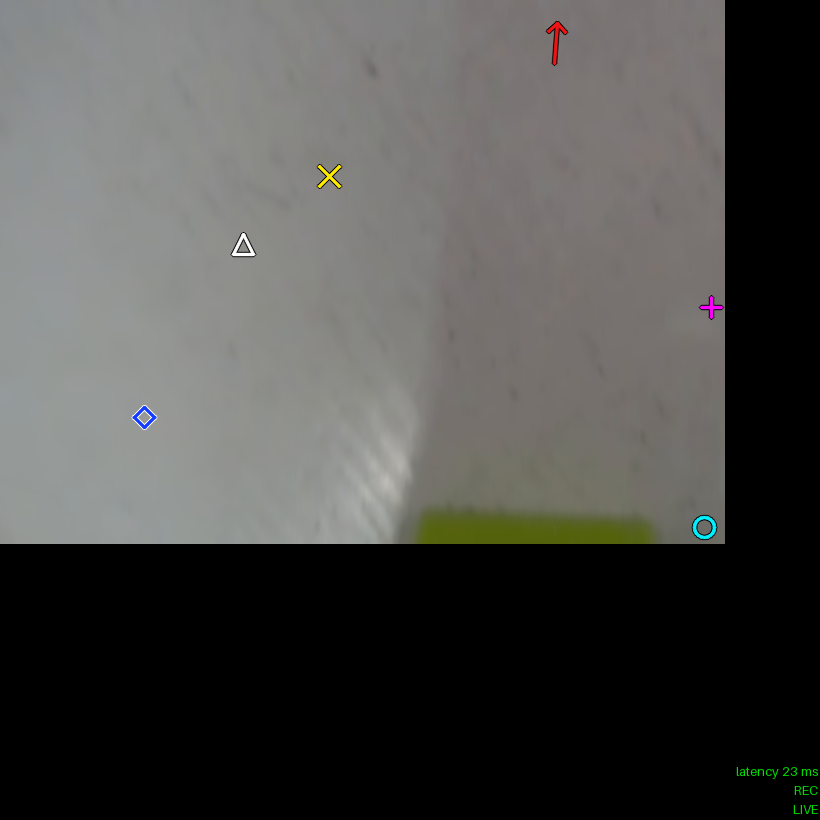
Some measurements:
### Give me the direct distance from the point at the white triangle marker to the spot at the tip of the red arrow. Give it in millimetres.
41 millimetres.

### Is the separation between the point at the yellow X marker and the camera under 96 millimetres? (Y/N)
Y.

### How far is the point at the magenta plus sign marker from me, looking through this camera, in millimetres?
66 millimetres.

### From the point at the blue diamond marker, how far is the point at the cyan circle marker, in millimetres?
72 millimetres.

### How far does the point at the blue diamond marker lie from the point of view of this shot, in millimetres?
92 millimetres.

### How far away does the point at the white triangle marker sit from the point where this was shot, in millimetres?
79 millimetres.

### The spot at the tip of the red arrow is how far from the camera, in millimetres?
61 millimetres.

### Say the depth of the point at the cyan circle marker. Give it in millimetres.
76 millimetres.

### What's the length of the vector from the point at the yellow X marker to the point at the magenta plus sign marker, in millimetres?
43 millimetres.

